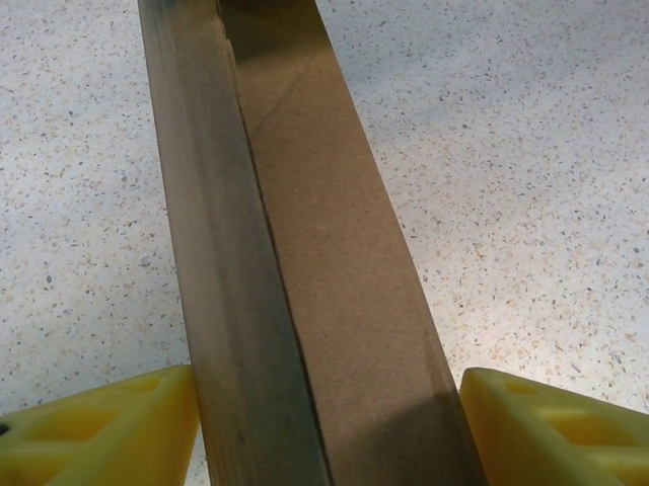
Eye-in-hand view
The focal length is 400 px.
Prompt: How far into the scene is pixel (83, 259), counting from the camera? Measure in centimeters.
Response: Looks like 26.6 centimeters.

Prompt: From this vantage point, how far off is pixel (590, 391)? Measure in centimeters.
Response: 22.6 centimeters or so.

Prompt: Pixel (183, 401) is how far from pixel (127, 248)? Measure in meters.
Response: ~0.214 meters

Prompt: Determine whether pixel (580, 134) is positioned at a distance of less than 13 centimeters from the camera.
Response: No

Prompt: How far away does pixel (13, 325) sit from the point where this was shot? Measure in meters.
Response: Estimated at 0.249 meters.

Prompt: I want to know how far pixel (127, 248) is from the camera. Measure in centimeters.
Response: That's 26.8 centimeters.

